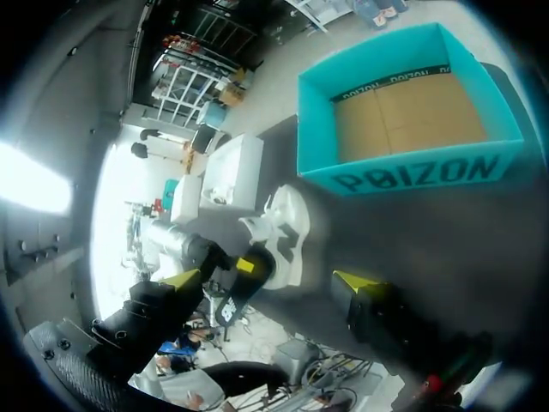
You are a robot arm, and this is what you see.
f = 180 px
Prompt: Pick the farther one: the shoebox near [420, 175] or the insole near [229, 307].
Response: insole

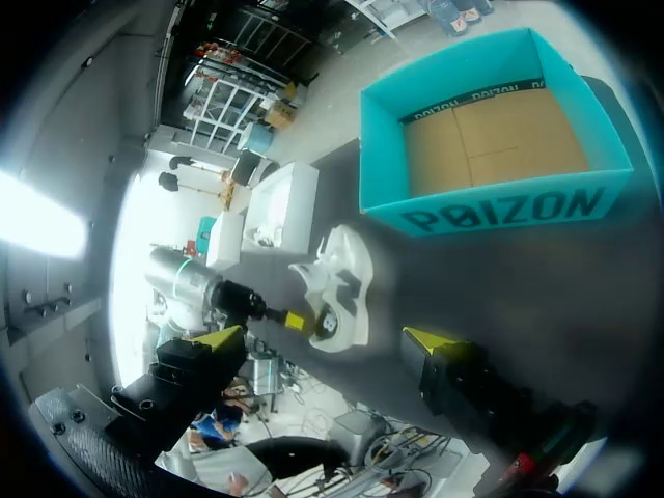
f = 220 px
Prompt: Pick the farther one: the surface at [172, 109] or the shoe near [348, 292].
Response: surface at [172, 109]

